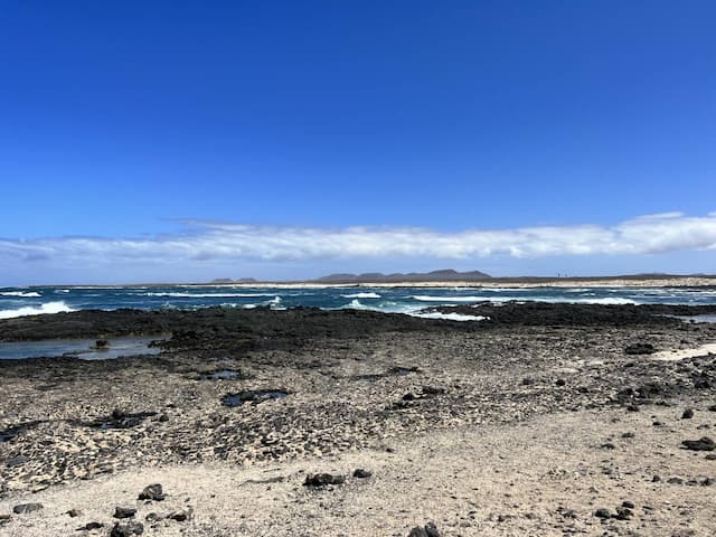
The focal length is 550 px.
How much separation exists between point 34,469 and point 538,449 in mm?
7851

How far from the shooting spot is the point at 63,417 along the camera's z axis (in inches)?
458

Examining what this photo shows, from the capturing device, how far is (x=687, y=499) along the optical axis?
20.1 feet

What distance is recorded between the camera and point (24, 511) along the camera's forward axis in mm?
6746

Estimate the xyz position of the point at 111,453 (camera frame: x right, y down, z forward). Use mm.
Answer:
(-4144, 3111, 9156)

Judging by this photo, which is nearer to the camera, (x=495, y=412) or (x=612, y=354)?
(x=495, y=412)

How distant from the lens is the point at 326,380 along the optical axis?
50.3 ft

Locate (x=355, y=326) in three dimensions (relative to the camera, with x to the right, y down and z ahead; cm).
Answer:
(-16, 320, 3027)

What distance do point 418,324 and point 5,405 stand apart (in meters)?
21.6

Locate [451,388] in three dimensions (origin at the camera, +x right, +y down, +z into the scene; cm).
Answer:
(232, 299, 1356)

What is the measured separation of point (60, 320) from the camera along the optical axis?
32.8 meters

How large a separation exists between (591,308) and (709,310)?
32.5 ft

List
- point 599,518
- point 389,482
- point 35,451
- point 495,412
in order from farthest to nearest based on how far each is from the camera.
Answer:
1. point 495,412
2. point 35,451
3. point 389,482
4. point 599,518

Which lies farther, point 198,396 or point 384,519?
point 198,396

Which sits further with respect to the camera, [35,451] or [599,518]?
[35,451]

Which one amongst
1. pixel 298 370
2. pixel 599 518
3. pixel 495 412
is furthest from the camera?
pixel 298 370

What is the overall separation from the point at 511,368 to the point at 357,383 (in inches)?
200

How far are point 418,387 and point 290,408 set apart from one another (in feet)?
11.8

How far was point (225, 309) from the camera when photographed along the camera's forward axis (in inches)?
1599

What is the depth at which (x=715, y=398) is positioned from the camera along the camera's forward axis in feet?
37.7

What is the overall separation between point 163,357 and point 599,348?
645 inches

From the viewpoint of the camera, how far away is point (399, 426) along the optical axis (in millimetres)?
10117

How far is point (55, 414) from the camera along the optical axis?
11922mm
